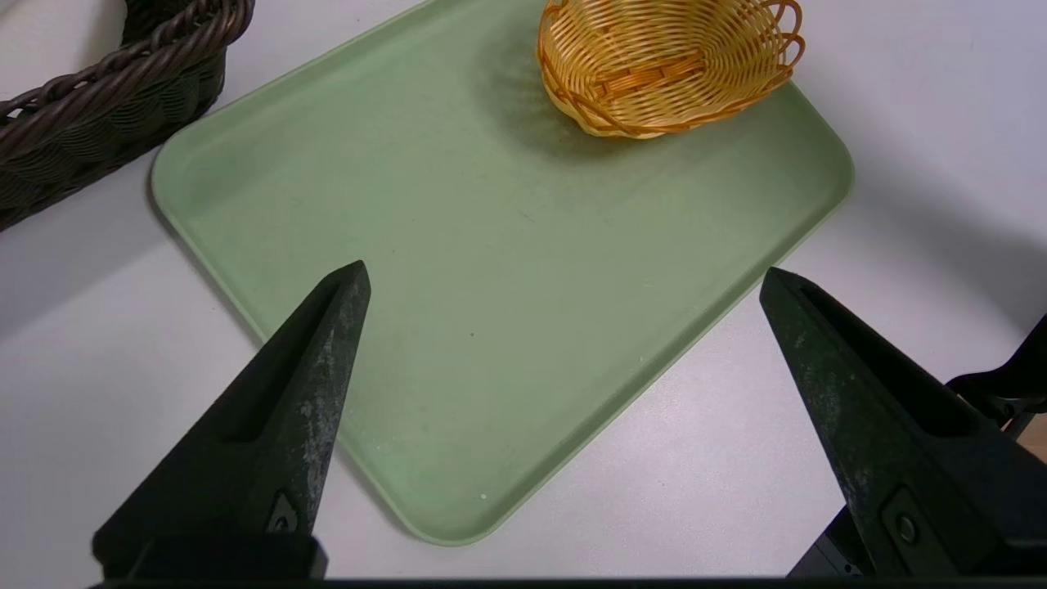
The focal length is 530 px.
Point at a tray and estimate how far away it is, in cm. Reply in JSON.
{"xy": [561, 246], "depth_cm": 32.2}
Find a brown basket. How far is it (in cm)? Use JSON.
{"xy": [659, 66], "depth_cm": 34.9}
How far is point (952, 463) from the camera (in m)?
0.070
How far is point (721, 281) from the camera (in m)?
0.340
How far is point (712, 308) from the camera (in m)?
0.334
